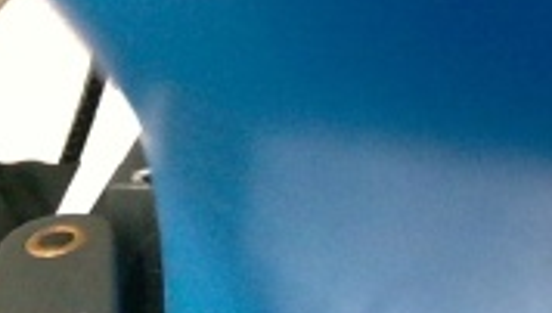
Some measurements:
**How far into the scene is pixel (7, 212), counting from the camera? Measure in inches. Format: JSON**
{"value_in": 14.0}

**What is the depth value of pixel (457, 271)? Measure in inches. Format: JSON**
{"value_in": 2.4}

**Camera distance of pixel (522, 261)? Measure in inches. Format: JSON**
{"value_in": 2.3}

